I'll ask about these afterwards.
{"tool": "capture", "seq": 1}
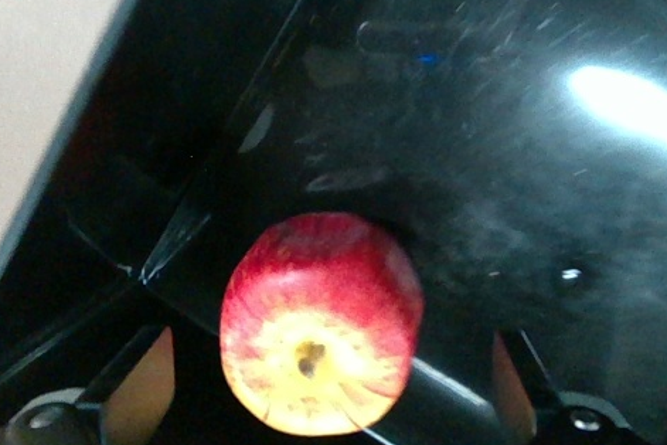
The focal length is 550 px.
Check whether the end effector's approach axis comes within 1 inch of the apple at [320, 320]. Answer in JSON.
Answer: {"result": true}
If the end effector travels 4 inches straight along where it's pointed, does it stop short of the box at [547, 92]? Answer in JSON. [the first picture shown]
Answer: {"result": false}
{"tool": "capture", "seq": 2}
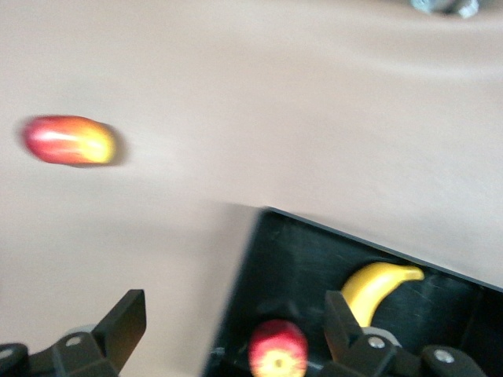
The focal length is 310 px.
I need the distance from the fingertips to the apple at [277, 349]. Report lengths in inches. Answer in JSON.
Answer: {"result_in": 8.7}
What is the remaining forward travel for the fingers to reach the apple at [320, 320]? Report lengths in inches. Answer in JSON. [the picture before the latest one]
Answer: {"result_in": 0.3}
